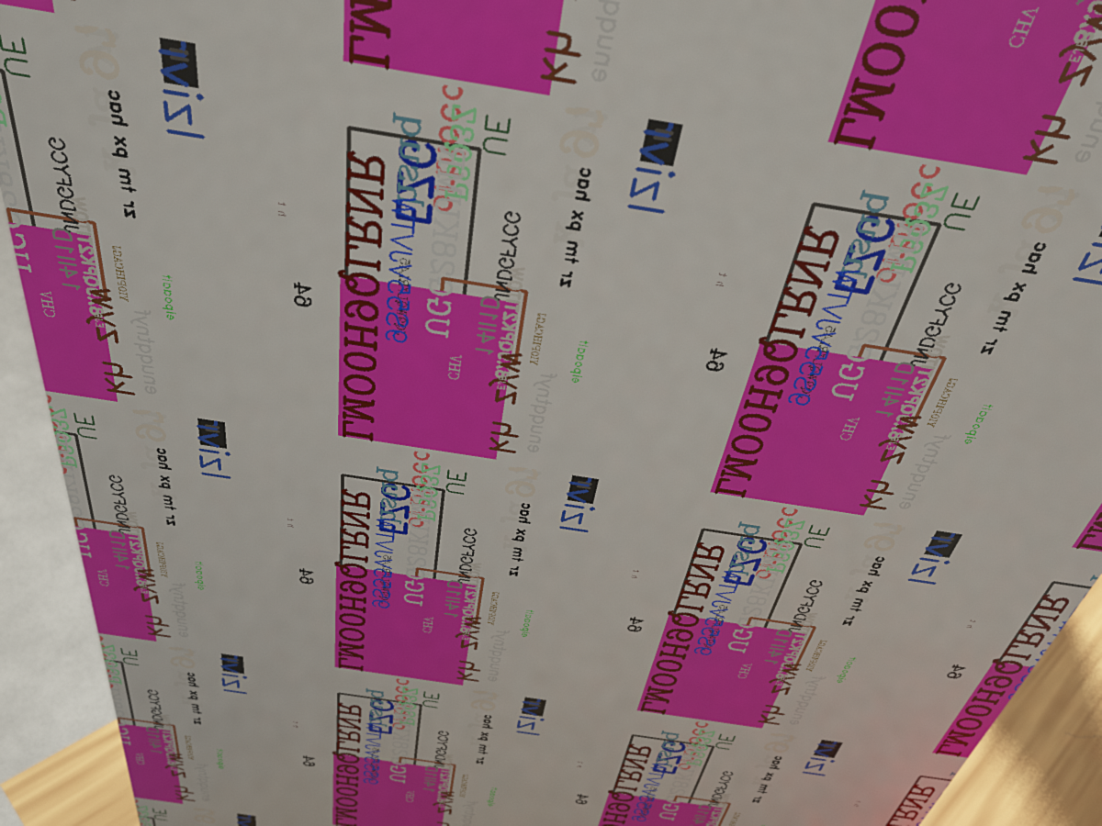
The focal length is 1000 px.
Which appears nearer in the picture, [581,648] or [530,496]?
[530,496]

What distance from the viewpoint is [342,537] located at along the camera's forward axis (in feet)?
0.622

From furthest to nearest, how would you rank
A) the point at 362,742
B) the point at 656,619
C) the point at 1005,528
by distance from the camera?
the point at 362,742 → the point at 656,619 → the point at 1005,528

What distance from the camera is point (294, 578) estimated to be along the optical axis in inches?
7.78

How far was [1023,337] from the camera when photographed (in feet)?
0.500

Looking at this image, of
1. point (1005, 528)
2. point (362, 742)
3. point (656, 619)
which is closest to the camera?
point (1005, 528)

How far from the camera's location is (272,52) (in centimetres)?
13.3

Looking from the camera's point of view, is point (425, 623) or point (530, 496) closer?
point (530, 496)

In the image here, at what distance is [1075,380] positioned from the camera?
0.157 metres

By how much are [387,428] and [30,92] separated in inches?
2.85

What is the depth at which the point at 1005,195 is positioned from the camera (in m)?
0.138

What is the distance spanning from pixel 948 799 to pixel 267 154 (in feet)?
1.018

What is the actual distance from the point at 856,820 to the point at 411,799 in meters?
0.107

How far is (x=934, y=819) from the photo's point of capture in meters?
0.331

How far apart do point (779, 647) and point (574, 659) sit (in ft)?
0.136

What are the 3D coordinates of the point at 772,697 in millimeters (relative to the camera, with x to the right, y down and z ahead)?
(47, 60, 211)

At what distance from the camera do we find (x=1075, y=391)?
0.158 m

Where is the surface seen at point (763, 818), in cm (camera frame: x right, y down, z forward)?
(5.1, 9.7, 24.0)

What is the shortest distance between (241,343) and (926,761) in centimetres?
17.0

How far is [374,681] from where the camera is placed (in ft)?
0.711

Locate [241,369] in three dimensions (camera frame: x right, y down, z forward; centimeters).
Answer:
(-5.1, -0.7, 16.6)

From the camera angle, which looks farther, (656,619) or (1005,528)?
(656,619)
